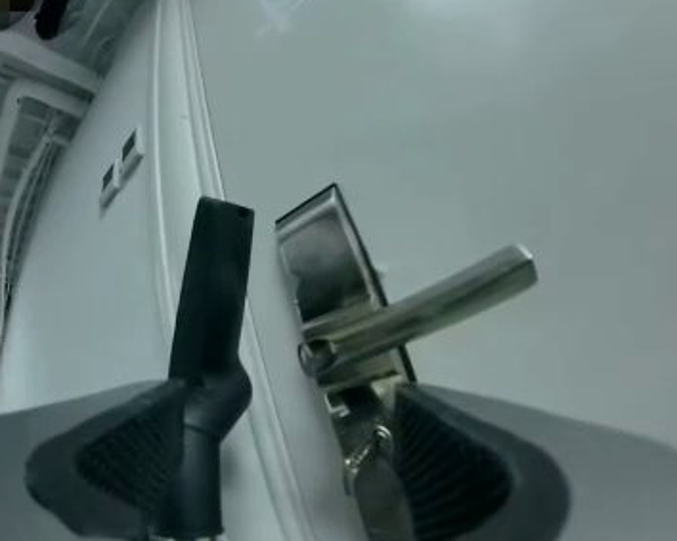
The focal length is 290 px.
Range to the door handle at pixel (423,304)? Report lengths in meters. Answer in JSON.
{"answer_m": 0.136}

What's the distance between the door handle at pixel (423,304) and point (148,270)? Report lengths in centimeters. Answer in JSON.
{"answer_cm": 38.7}

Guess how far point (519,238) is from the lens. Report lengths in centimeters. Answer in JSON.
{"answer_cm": 17.3}

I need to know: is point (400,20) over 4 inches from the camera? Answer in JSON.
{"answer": true}

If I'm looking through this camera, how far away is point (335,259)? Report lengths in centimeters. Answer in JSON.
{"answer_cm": 22.0}

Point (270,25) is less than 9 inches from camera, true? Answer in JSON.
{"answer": false}

